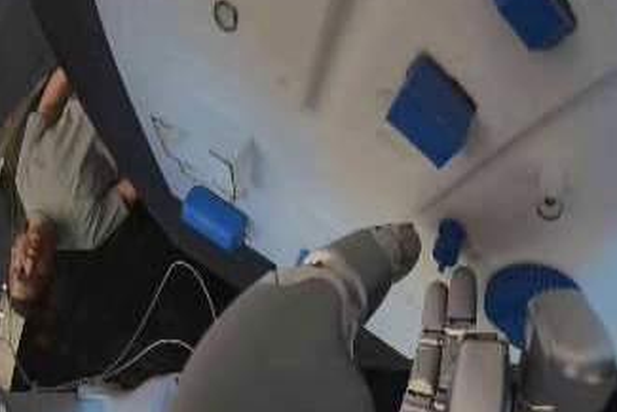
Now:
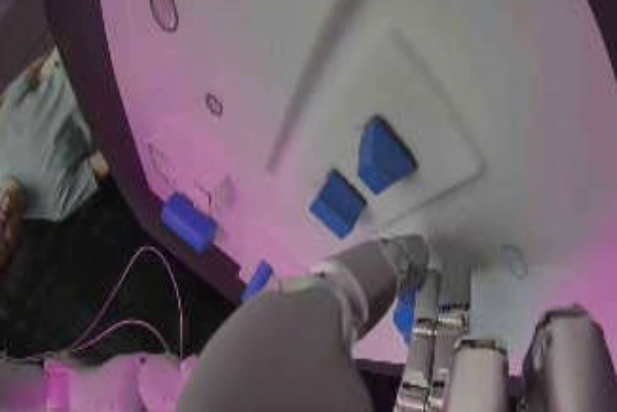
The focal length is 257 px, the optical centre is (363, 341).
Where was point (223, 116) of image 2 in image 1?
[239, 31]
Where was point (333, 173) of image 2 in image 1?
[421, 60]
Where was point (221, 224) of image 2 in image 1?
[249, 215]
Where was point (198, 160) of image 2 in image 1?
[213, 122]
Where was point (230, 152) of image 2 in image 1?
[253, 92]
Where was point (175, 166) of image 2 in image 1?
[185, 136]
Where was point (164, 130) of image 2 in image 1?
[169, 94]
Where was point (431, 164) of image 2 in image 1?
[592, 31]
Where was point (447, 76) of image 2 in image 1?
out of view
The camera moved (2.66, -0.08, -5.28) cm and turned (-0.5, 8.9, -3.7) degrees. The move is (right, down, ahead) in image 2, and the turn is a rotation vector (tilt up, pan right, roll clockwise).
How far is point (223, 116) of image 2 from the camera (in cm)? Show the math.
In image 1: (239, 31)
Lens distortion: too large to triangulate
Depth by eye ≈ 11.0 cm
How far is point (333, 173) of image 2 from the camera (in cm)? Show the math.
In image 1: (421, 60)
Lens distortion: too large to triangulate
Depth by eye ≈ 11.2 cm
